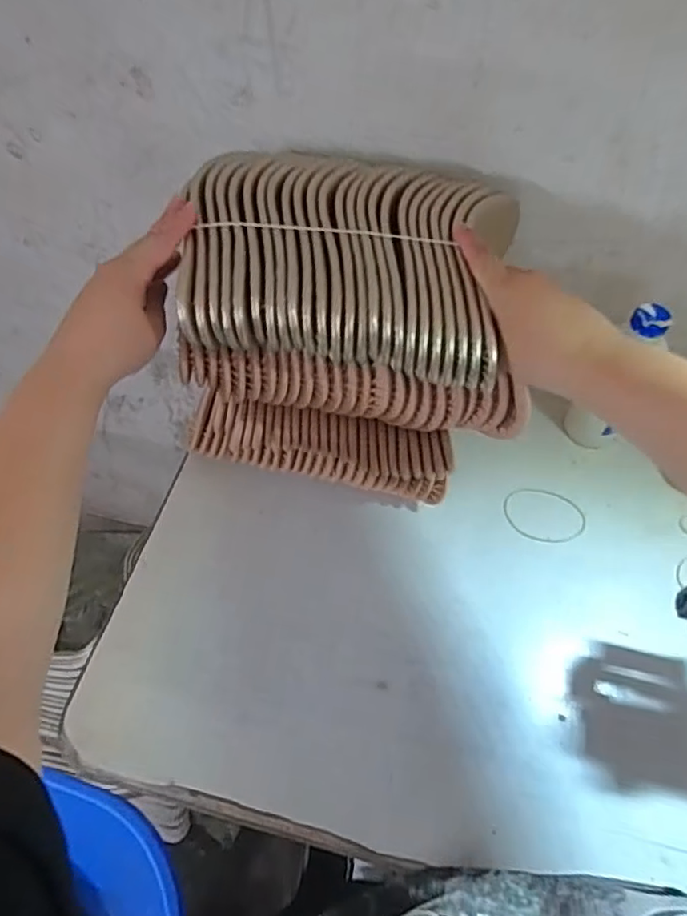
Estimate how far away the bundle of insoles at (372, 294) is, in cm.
48.6
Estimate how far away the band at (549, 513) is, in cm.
61.3
